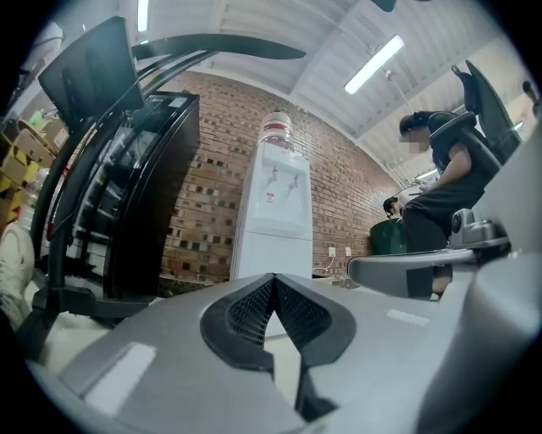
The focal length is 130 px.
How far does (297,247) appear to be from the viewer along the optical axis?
48.4 cm

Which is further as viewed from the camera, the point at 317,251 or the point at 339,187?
the point at 339,187

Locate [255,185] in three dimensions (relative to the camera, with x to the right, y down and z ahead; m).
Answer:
(-0.068, -0.114, 0.486)

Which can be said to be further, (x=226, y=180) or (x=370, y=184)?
(x=370, y=184)

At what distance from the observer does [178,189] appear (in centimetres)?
64.2

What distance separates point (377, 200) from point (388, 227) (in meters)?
0.96

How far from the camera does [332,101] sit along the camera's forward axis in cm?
173.8

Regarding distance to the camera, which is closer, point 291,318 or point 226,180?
point 291,318

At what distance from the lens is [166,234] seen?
577 millimetres

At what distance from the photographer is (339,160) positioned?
158.4 centimetres

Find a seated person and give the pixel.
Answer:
(439, 186)

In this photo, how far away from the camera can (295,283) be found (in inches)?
3.50

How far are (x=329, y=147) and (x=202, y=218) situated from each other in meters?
1.75

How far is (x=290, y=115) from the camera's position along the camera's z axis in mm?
1412

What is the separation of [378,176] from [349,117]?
1.39m

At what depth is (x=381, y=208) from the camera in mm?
1865

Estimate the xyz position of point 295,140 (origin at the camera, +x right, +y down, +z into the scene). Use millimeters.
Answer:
(245, -823, 1288)

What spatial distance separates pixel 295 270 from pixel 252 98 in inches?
71.95
